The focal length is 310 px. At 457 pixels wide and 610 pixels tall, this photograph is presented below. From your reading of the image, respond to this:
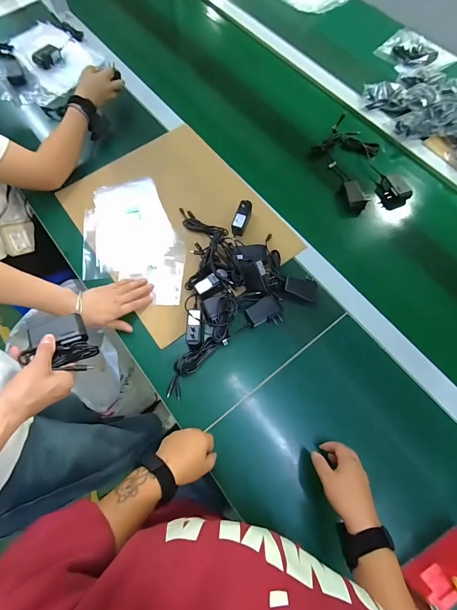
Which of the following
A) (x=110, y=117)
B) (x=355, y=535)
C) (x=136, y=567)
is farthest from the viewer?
(x=110, y=117)

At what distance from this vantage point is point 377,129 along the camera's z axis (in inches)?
33.67

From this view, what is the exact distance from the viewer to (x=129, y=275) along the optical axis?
67.1 centimetres

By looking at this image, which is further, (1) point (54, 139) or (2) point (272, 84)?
(2) point (272, 84)

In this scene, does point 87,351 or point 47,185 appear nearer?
point 87,351

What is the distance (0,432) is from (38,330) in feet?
0.473

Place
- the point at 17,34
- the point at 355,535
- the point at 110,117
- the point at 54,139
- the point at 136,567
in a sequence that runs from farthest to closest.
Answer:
the point at 17,34 > the point at 110,117 > the point at 54,139 > the point at 355,535 > the point at 136,567

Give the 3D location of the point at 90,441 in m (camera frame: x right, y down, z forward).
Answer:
(-0.290, 0.286, 0.645)

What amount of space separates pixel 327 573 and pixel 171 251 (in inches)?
23.72

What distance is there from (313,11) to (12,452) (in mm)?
1420

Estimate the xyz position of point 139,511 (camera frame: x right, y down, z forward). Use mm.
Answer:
(-108, 251, 374)

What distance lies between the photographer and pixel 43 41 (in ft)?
3.032

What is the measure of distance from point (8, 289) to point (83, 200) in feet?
1.166

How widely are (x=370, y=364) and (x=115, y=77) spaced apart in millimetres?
916

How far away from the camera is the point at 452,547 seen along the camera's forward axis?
44.7cm

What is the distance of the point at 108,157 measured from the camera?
89.3 centimetres

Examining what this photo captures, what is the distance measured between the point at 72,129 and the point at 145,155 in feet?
0.566

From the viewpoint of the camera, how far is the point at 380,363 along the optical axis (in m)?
0.626

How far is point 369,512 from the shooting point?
400 millimetres

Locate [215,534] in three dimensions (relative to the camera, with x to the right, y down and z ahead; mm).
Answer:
(-11, 199, 266)

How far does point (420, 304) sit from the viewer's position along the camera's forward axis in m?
1.062

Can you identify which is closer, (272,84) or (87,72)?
(87,72)

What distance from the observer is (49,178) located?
72.5cm
